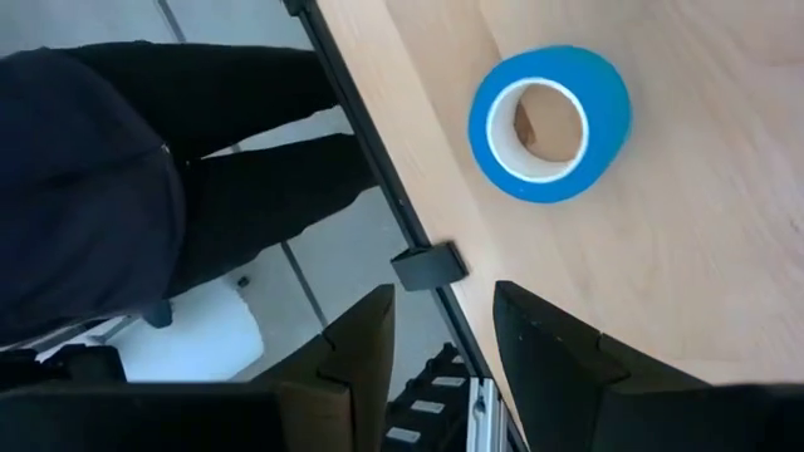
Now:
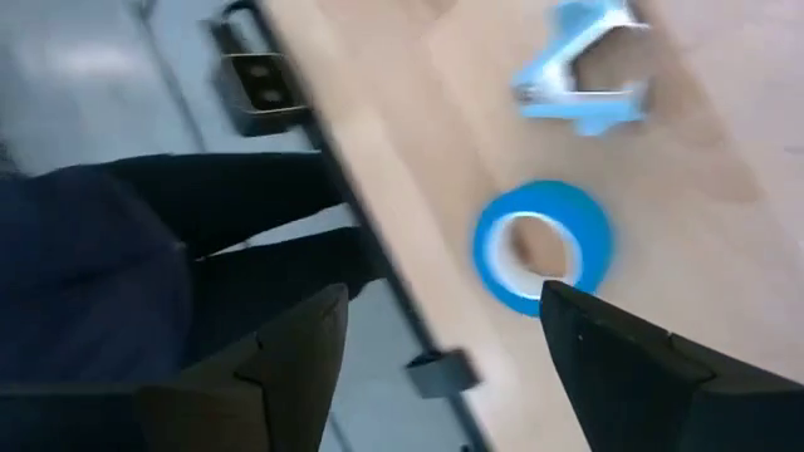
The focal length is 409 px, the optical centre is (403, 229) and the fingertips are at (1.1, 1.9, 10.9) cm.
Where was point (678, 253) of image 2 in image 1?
[701, 133]
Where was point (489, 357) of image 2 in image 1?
[476, 247]
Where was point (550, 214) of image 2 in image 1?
[561, 81]
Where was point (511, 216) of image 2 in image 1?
[516, 84]
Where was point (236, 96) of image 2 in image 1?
out of view
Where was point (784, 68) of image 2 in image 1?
out of view
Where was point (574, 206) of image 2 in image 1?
[589, 75]
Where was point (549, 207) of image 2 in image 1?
[560, 74]
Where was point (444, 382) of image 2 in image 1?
[430, 275]
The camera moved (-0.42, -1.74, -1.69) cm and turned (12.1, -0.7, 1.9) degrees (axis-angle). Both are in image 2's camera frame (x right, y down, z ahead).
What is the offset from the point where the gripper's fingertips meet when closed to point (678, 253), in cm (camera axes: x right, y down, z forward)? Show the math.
Match in image 1: (701, 133)
Lens distortion: small
Corrected for the turn = (701, 133) rotated by (-12.1, 0.7, -1.9) degrees = (698, 211)
Disparity in y = 211 − 253 = -42 px
Pixels from centre = 211 − 229 = -18 px
Depth = (focal length × move down − pixels from centre × move ahead) ÷ disparity = (409 × (-1.74) − (-18) × (-1.69)) ÷ (-42) = (-711.66 − 30.42) ÷ (-42) = -742.08 ÷ (-42) = 17.7 cm
Right of the camera = (x − centre x) × depth ÷ focal length = (678 − 403) × 17.7 ÷ 409 = 11.9 cm
Down from the camera = (y − centre y) × depth ÷ focal length = (253 − 229) × 17.7 ÷ 409 = 1.0 cm
From the fingertips = (right, down, depth) − fingertips = (11.9, 1.0, 17.7) − (1.1, 1.9, 10.9) = (10.8, -0.9, 6.8) cm
Would closing now pinch that exact spot? no
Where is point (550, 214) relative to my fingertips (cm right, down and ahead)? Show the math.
Match in image 1: (561, 81)
Lens distortion: small
Corrected for the turn = (561, 81) rotated by (-12.1, 0.7, -1.9) degrees = (555, 168)
Disparity in y = 168 − 214 = -46 px
Pixels from centre = 168 − 229 = -61 px
Depth = (focal length × move down − pixels from centre × move ahead) ÷ disparity = (409 × (-1.74) − (-61) × (-1.69)) ÷ (-46) = (-711.66 − 103.09) ÷ (-46) = -814.75 ÷ (-46) = 17.7 cm
Right of the camera = (x − centre x) × depth ÷ focal length = (550 − 403) × 17.7 ÷ 409 = 6.4 cm
Down from the camera = (y − centre y) × depth ÷ focal length = (214 − 229) × 17.7 ÷ 409 = -0.6 cm
From the fingertips = (right, down, depth) − fingertips = (6.4, -0.6, 17.7) − (1.1, 1.9, 10.9) = (5.3, -2.5, 6.8) cm
Would closing now pinch that exact spot? no
